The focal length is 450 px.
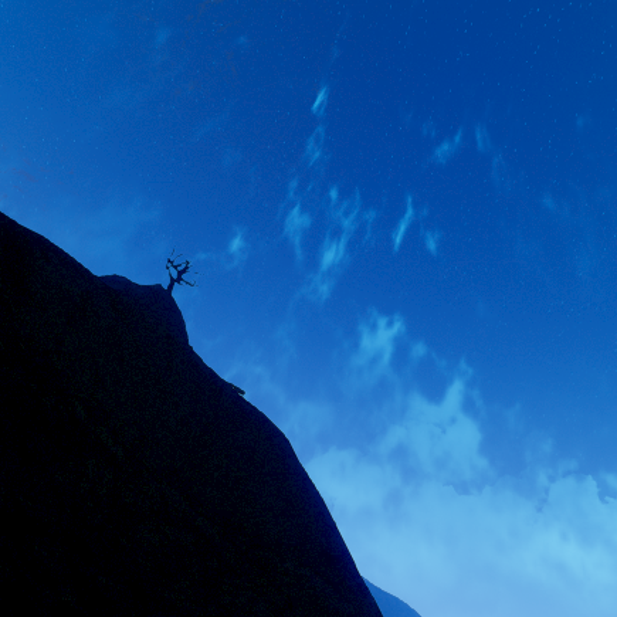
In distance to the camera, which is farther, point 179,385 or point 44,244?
point 179,385

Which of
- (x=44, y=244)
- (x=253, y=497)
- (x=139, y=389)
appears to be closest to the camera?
(x=44, y=244)

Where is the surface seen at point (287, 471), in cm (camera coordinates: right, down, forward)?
(-89, 674, 1842)

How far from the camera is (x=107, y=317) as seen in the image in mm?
14056

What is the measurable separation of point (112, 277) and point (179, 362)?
661 inches

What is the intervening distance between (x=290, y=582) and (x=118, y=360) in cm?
819

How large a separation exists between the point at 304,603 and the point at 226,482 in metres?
5.21

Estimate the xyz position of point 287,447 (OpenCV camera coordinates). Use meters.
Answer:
(-0.94, 6.09, 19.59)

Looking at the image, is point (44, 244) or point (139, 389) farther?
point (139, 389)

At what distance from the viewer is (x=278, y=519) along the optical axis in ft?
52.5

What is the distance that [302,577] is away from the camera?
1302 centimetres

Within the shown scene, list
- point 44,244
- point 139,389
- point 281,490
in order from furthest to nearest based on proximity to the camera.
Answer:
1. point 281,490
2. point 139,389
3. point 44,244

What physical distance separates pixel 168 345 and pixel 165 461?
4.69 m

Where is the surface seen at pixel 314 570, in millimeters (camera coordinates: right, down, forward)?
(179, 8710, 14641)

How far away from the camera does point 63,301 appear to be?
38.5 feet

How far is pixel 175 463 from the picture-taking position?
1476cm

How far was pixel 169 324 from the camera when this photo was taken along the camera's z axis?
2676cm

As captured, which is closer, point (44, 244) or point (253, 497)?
point (44, 244)

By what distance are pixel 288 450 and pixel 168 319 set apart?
39.0 feet

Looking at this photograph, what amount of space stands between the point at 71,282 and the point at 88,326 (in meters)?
1.34

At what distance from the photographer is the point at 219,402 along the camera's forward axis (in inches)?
751

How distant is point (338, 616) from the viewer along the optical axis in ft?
41.8

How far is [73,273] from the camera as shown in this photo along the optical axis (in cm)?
1297
